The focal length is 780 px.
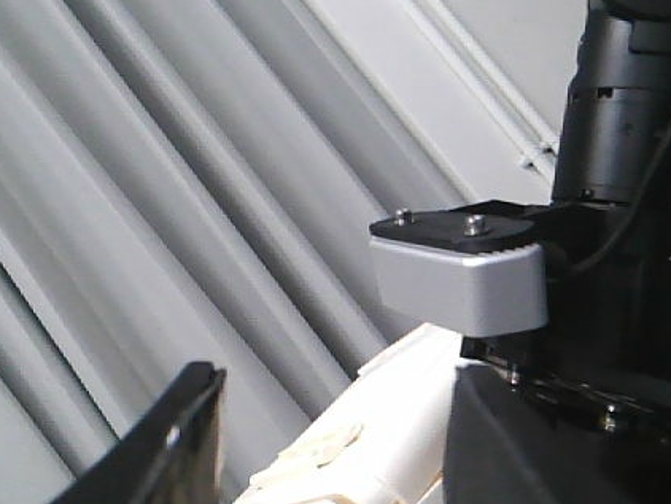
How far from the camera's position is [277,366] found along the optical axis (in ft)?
3.084

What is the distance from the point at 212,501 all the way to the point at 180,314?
0.779 m

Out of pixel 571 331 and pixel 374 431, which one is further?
pixel 374 431

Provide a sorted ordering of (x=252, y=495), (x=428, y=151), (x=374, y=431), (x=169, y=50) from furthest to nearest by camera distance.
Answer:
1. (x=428, y=151)
2. (x=169, y=50)
3. (x=252, y=495)
4. (x=374, y=431)

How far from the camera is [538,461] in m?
0.087

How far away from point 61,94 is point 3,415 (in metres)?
0.395

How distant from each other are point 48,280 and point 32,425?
5.87 inches

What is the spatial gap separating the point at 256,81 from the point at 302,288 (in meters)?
0.298

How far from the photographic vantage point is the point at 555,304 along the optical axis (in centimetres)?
25.6

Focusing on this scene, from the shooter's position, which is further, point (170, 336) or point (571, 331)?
point (170, 336)

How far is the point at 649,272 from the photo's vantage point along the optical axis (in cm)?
24.7

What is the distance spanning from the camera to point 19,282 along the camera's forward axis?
31.73 inches

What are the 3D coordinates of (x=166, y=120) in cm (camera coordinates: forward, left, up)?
(100.4, 21.9, 17.1)

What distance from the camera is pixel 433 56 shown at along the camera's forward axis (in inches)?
49.84

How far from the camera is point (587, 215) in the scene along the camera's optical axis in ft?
0.834

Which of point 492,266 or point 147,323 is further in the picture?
point 147,323

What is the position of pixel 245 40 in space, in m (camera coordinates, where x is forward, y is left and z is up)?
(1.076, 0.125, 0.295)

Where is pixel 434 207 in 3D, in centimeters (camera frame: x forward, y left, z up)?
(115.8, -14.7, 6.6)

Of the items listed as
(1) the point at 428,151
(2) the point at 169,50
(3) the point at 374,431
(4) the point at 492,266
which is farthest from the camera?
(1) the point at 428,151

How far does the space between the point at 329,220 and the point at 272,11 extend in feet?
1.159

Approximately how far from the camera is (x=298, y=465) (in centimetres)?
42.1

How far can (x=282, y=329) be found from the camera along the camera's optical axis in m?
0.947

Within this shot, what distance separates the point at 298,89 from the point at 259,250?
280mm
